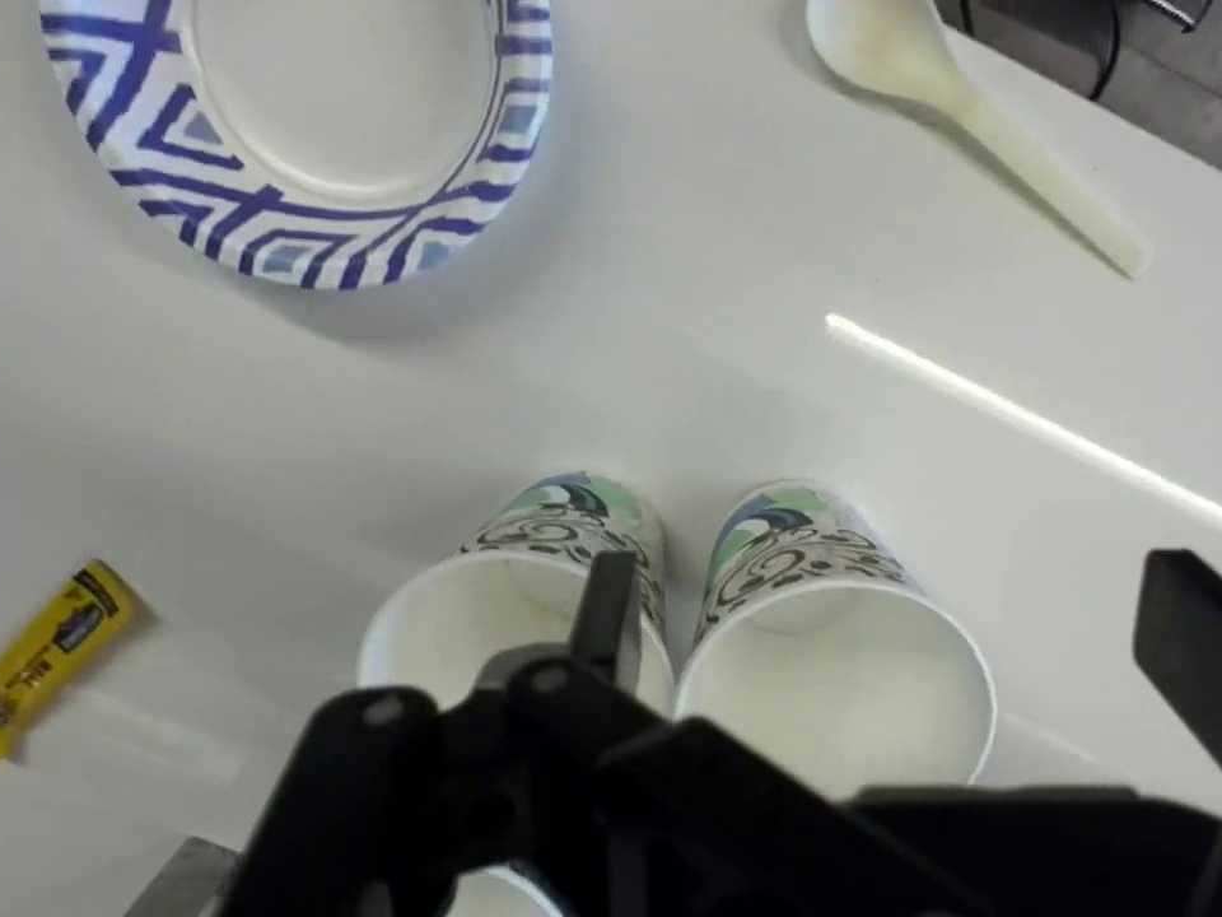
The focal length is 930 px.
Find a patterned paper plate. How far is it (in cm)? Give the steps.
Location: (337, 102)
Opposite edges: (88, 145), (535, 145)
Span in pixels = 535 - 88 = 447 px
Real span ~ 13.6 cm
Distance = focal length * real span / span in pixels = 930 * 13.6 / 447 = 28.3 cm
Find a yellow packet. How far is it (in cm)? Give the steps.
Location: (42, 661)
Opposite edges: (15, 637), (67, 687)
Span in pixels = sqrt((67 - 15)**2 + (687 - 637)**2) = 72 px
Real span ~ 2.8 cm
Distance = focal length * real span / span in pixels = 930 * 2.8 / 72 = 36.2 cm
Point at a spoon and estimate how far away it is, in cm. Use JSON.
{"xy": [987, 121], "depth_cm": 30.3}
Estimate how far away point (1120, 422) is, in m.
0.338
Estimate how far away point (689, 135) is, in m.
0.311
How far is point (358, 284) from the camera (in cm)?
29.2
